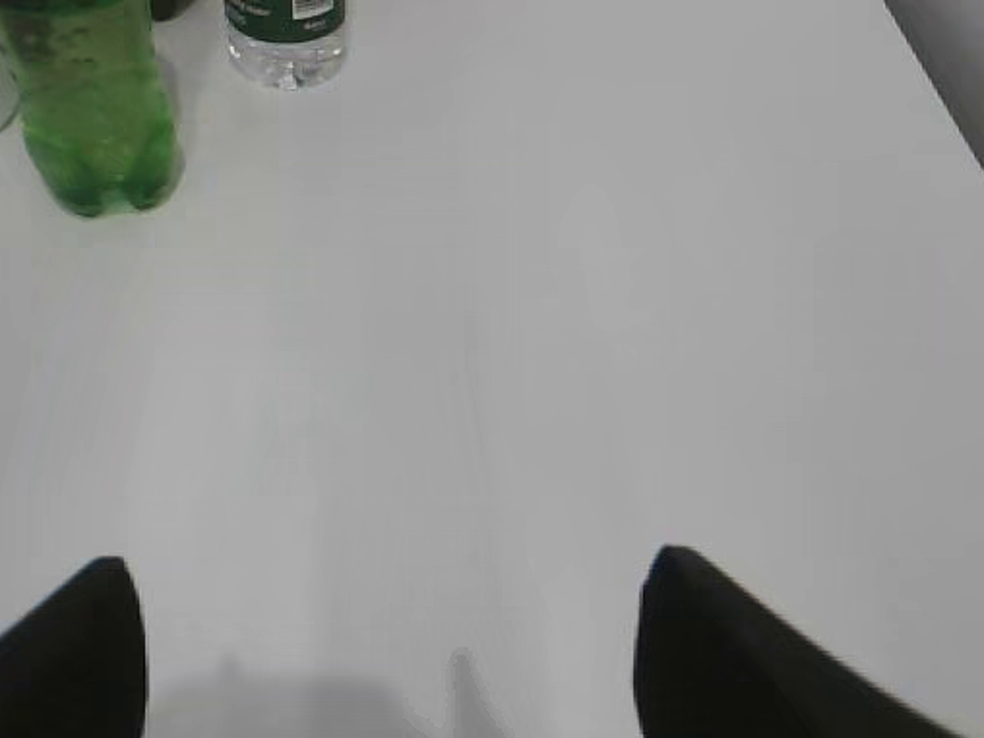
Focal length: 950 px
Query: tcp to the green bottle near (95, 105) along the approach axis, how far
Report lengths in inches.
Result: ~10.6in
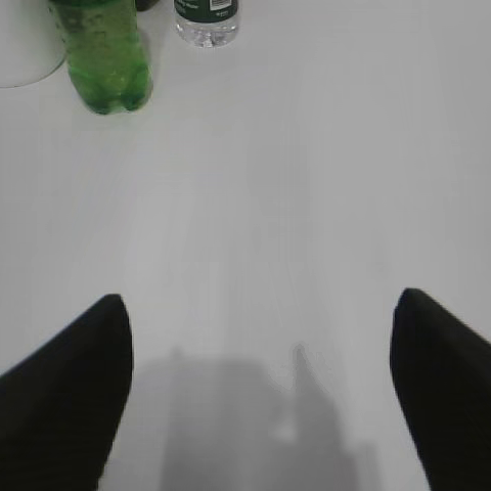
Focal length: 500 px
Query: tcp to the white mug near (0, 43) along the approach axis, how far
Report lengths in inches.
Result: ~11.7in
